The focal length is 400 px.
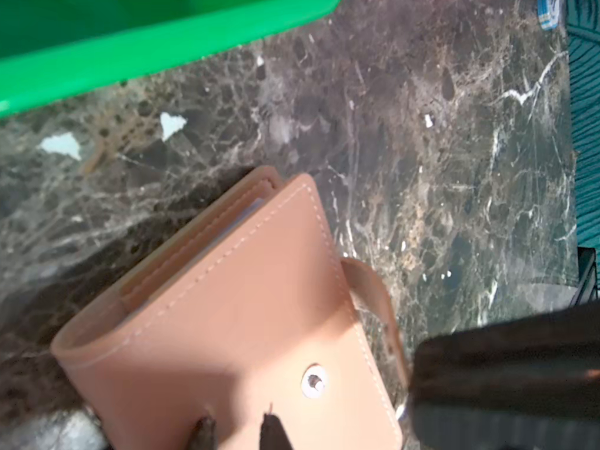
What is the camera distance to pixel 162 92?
9.6cm

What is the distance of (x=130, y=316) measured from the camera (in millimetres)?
77

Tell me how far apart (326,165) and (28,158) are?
0.100 m

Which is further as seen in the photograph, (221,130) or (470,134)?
(470,134)

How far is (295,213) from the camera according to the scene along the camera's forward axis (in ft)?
0.364

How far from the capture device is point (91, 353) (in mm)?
72

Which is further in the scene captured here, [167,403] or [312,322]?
[312,322]

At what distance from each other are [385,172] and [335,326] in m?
0.079

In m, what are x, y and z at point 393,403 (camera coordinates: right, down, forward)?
(0.041, 0.076, 0.193)

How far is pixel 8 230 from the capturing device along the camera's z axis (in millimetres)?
71

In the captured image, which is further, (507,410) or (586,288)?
(586,288)

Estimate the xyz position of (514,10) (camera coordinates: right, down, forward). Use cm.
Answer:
(14.8, -14.3, 30.6)

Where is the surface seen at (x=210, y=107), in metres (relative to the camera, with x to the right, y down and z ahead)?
(-0.026, -0.031, 0.107)

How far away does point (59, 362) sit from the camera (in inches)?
2.81

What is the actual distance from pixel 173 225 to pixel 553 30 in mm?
416

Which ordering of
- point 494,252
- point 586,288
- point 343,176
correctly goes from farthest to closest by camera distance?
point 586,288
point 494,252
point 343,176

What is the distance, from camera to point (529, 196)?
0.348m

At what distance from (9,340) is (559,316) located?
4.42 inches

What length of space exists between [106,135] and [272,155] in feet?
0.179

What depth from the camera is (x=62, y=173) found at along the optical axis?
78 millimetres

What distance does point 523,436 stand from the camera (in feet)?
0.281

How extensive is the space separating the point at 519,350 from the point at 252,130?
83 mm

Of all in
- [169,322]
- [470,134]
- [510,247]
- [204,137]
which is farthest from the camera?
[510,247]
